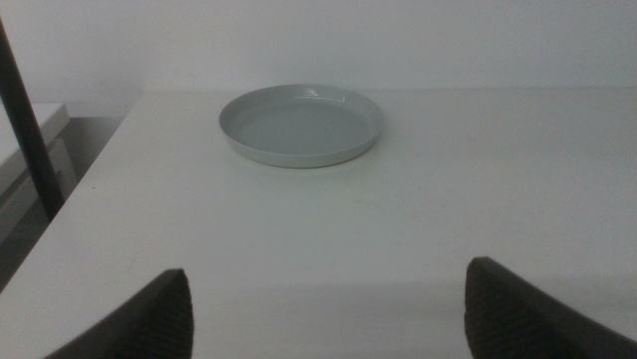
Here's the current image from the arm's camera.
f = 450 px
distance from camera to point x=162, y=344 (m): 0.098
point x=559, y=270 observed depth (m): 0.323
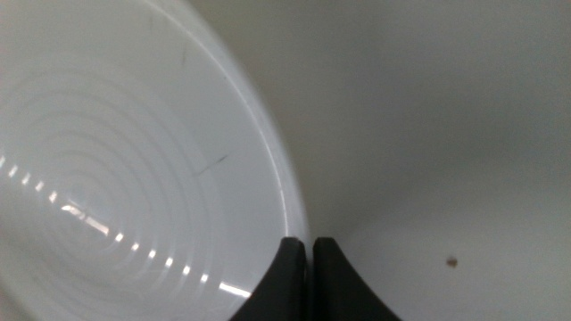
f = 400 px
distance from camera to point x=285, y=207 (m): 0.124
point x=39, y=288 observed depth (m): 0.156
